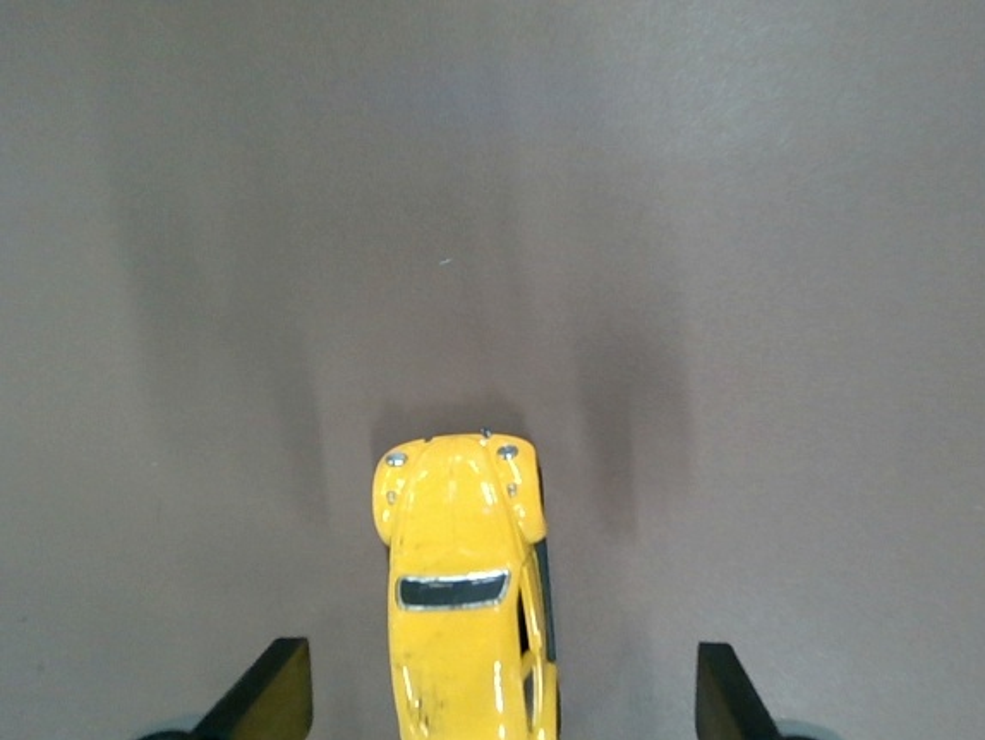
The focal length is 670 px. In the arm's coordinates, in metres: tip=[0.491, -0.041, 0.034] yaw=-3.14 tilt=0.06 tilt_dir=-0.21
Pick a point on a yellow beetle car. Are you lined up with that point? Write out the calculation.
Yellow beetle car: pixel (459, 514)
Where the gripper would land: (512, 646)
Error right in the image ≈ -0.014 m
Error up in the image ≈ 0.033 m
Image right, in the arm's axes = (cos(yaw), sin(yaw)) = (cos(-3.14), sin(-3.14)) = (-1.000, -0.002)
Image up, in the arm's axes = (-sin(yaw), cos(yaw)) = (0.002, -1.000)
Move = error right · image right + error up · image up = -0.014 · (-1.000, -0.002) + 0.033 · (0.002, -1.000) = (0.014, -0.033) m
Goal = tip + move = (0.491, -0.041) + (0.014, -0.033) = (0.505, -0.074) m
Distance to move = √(0.014² + (-0.033)²) = 0.036 m
Lined up (within 0.02 m)? 0.036 ≥ 0.02, so no
